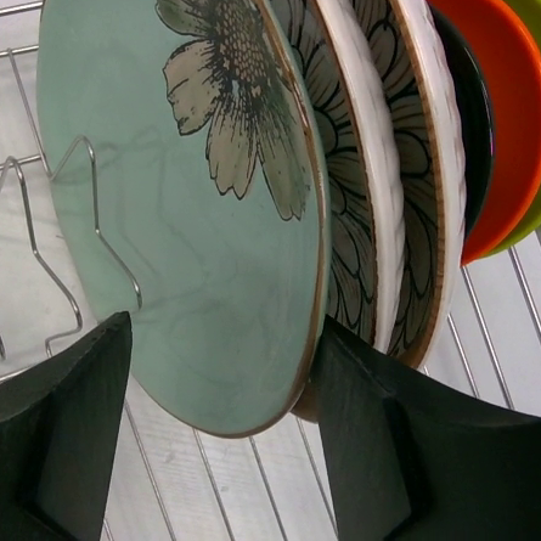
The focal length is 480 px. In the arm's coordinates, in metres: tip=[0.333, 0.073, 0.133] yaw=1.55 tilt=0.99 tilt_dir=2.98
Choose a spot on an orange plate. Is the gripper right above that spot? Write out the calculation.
Orange plate: pixel (501, 41)
Where the gripper would land: (201, 326)
Error right in the image ≈ 0.115 m
Error up in the image ≈ 0.108 m
Image right, in the arm's axes = (cos(yaw), sin(yaw)) = (cos(1.55), sin(1.55)) = (0.021, 1.000)
Image up, in the arm's axes = (-sin(yaw), cos(yaw)) = (-1.000, 0.021)
Move = error right × image right + error up × image up = 0.115 × (0.021, 1.000) + 0.108 × (-1.000, 0.021) = (-0.106, 0.117) m
New position = tip + move = (0.333, 0.073) + (-0.106, 0.117) = (0.227, 0.190) m
Length of the move = √((-0.106)² + 0.117²) = 0.158 m
Lined up (within 0.02 m)? 0.158 ≥ 0.02, so no
